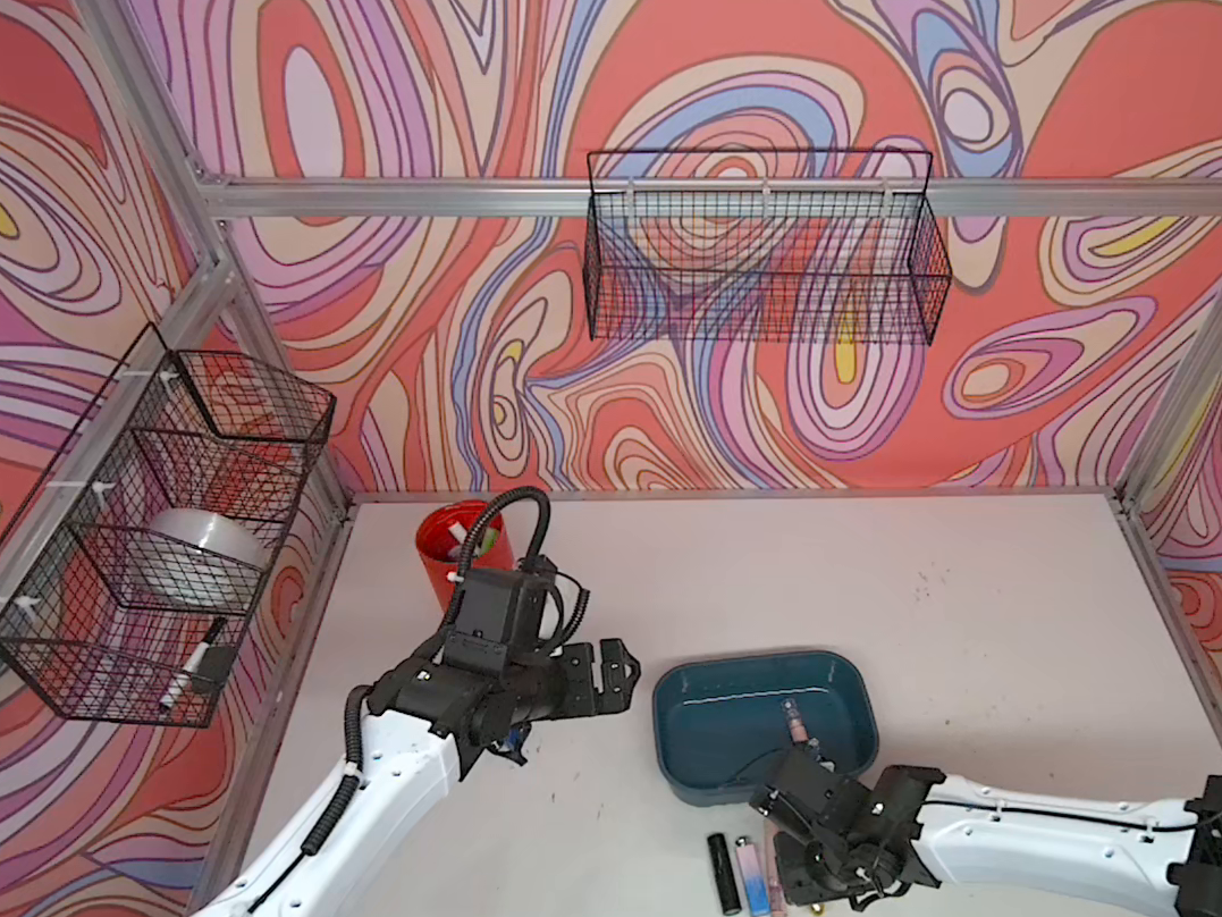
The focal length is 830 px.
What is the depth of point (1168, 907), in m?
0.46
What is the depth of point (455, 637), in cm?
62.3
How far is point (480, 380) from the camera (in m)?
1.12
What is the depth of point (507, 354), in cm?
109.0
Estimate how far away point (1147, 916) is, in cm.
48.2
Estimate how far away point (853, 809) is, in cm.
67.1
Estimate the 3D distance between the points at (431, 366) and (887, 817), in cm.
82.7
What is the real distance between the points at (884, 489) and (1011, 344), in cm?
27.4
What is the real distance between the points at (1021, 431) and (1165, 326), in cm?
21.8
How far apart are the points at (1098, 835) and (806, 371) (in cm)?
75.8
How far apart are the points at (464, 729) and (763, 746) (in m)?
0.48
